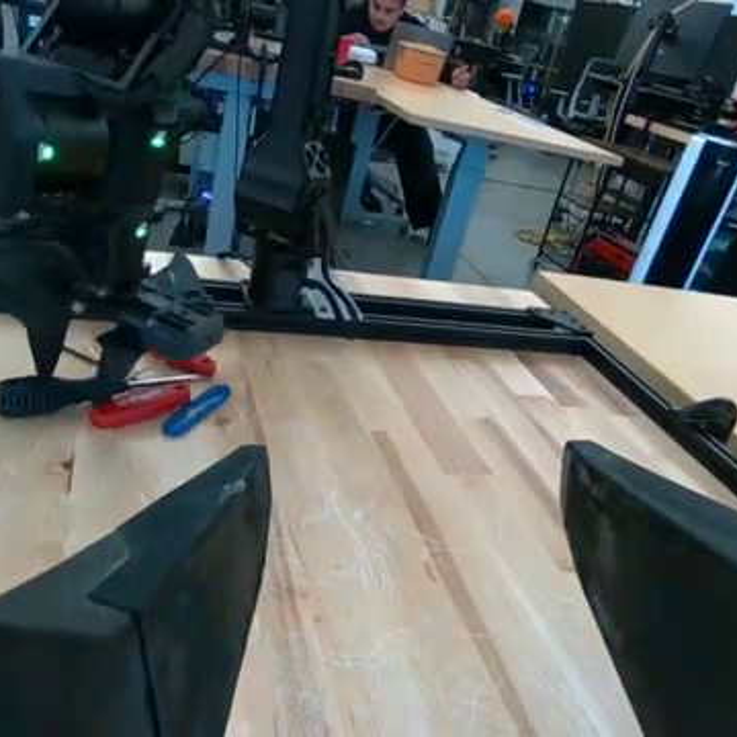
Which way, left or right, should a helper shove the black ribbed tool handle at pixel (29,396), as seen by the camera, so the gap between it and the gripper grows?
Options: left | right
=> left
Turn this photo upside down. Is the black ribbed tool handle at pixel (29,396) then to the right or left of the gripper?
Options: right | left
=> right
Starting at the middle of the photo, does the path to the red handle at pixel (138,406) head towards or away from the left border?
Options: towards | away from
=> towards
